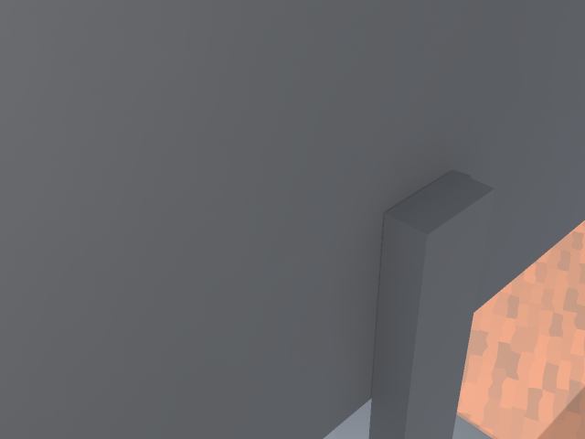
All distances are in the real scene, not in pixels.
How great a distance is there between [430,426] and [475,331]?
0.26 metres

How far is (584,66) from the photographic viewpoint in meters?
0.44

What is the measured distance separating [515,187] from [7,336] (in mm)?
322

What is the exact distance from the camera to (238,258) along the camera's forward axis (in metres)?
0.28

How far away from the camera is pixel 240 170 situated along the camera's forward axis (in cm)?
26.3

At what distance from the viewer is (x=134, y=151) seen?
225 mm

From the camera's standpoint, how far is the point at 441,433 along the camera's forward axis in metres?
0.45

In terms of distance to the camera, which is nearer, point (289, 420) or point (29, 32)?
point (29, 32)

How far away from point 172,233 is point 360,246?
11.8 cm

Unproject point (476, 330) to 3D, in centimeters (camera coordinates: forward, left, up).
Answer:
(67.9, -17.2, -10.4)

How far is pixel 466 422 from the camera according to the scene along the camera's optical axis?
1.896ft

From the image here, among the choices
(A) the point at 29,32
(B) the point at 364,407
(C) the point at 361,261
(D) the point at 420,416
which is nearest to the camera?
(A) the point at 29,32

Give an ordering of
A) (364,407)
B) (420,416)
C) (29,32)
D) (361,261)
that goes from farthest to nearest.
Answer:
(364,407) → (420,416) → (361,261) → (29,32)

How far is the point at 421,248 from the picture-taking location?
0.34 meters

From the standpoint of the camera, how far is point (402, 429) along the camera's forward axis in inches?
16.01

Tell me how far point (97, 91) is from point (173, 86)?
1.05 inches

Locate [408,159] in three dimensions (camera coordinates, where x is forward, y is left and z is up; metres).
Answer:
(0.342, -0.054, 0.028)

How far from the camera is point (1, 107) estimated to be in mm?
189

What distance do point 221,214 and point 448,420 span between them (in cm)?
25.4

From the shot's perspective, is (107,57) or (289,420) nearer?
(107,57)

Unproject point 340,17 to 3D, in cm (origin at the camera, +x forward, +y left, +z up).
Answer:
(26.8, -1.8, 7.4)

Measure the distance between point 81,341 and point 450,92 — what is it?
0.670 ft

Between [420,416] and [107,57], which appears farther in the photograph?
[420,416]
